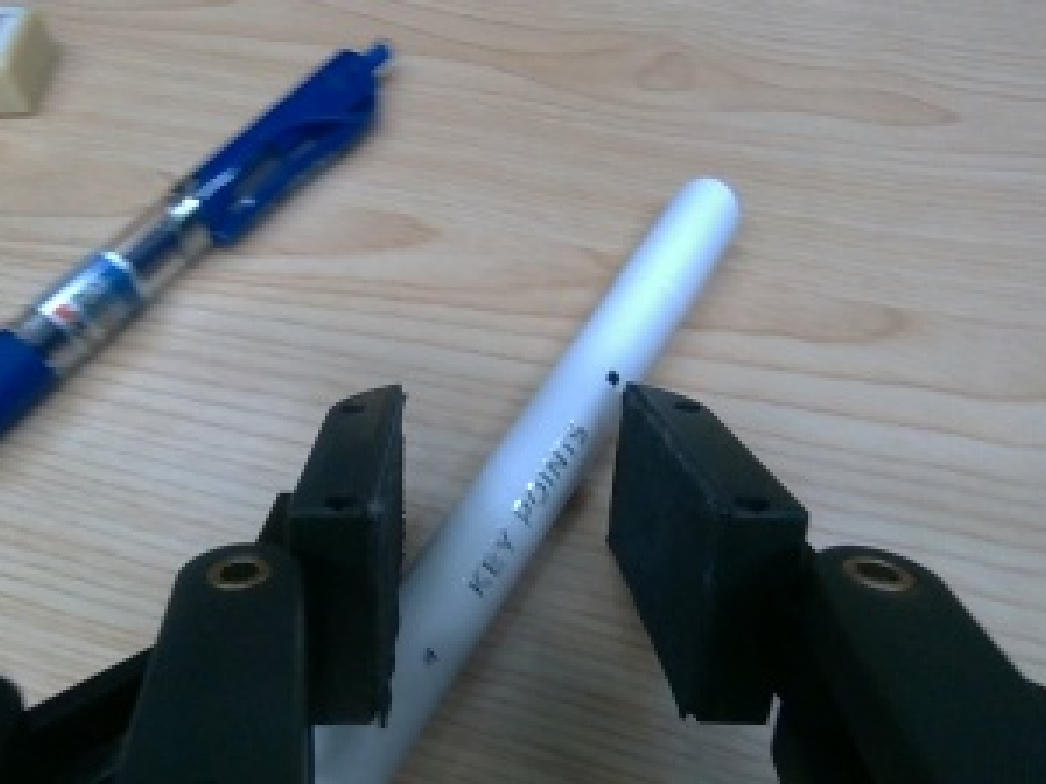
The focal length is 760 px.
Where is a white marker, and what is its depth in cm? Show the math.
Pixel: (470, 565)
Edge pixels: (475, 482), (546, 527)
Size in the image = sqrt((546 - 475)^2 + (527 - 482)^2) = 84 px
Real size ≈ 1.2 cm
Distance from the camera = focal length * real size / size in the image = 760 * 1.2 / 84 = 10.9 cm
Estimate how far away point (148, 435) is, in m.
0.121
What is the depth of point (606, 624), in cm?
10.4
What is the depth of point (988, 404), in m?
0.120
